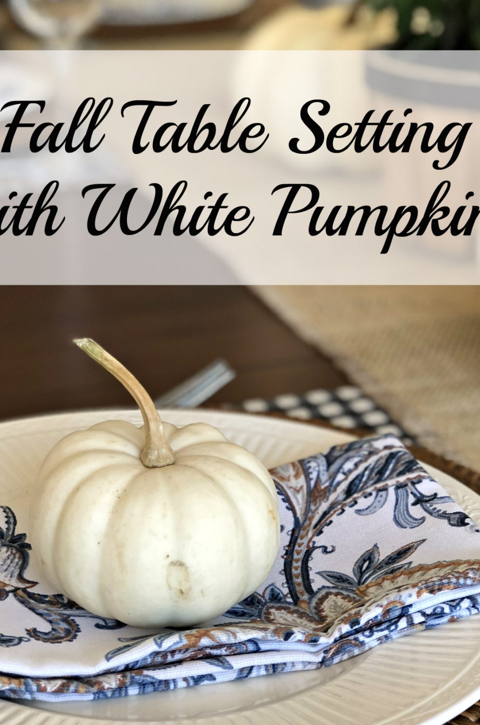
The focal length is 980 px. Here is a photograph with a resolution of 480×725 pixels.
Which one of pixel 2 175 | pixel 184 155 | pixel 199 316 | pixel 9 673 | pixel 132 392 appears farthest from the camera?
pixel 184 155

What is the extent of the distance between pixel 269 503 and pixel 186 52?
189 cm

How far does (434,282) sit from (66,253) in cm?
41

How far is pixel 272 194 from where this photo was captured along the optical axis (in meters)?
1.40

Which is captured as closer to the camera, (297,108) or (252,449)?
(252,449)

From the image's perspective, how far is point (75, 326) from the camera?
0.88m

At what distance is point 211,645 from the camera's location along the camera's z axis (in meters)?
0.38

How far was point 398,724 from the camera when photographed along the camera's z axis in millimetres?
349

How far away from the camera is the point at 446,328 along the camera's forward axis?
96 centimetres

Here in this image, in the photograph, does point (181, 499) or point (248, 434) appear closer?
point (181, 499)

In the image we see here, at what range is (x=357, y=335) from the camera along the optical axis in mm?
933

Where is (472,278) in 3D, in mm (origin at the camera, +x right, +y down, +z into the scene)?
(263, -95, 1121)

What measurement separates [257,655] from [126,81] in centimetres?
182

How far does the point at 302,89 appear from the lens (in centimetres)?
154

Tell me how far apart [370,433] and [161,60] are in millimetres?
1707

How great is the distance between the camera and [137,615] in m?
0.40

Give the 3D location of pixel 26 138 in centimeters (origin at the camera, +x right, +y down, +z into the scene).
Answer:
(-27, -28, 123)

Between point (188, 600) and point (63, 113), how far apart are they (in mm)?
1119

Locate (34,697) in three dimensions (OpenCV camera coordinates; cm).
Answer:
(-8, 13, 37)

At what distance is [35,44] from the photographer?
2.19m

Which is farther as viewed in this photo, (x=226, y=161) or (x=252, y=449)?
(x=226, y=161)

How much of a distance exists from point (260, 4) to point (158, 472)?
2478 millimetres

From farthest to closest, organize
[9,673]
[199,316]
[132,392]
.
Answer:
[199,316] > [132,392] > [9,673]
